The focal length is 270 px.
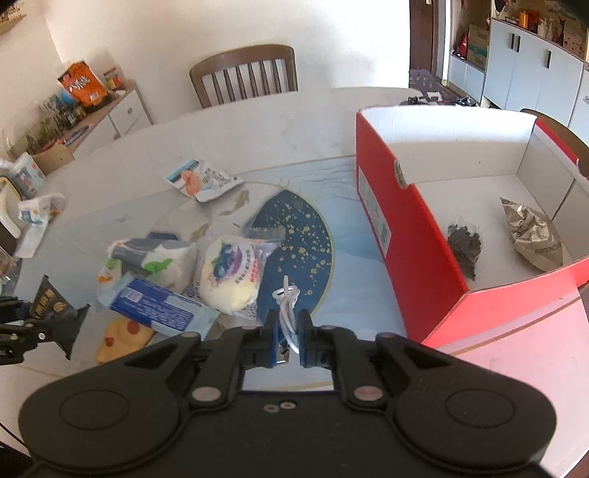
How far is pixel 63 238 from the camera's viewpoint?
0.379 meters

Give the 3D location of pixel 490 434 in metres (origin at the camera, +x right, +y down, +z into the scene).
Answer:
(0.040, 0.036, 0.033)

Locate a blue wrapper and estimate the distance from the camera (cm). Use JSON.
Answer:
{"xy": [155, 305], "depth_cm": 20.5}

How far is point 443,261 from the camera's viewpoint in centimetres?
13.8

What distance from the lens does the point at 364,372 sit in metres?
0.064

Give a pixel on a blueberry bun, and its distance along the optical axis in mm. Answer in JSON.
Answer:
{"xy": [232, 276], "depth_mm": 226}

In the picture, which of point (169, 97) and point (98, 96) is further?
point (169, 97)

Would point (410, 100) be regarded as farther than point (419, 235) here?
Yes

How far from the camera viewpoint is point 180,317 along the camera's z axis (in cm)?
20.5

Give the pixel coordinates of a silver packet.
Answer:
[533,235]

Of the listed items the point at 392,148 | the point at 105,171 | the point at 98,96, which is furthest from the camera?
the point at 98,96

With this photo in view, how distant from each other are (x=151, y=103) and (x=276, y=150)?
3.536ft

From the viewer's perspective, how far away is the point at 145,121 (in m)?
1.079

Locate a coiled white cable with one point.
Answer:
(287, 305)

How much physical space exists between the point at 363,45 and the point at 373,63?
102 mm

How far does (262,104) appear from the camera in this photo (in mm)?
523

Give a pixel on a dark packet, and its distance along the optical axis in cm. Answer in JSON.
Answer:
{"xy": [465, 243], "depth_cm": 22.8}

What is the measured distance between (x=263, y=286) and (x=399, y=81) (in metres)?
1.312

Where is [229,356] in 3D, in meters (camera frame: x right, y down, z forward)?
(-0.017, 0.031, 0.075)

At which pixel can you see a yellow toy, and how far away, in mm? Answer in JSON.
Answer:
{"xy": [118, 336], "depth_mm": 197}

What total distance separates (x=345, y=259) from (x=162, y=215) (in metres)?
0.256

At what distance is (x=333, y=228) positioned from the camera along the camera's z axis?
29.6cm

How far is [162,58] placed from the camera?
35.13 inches
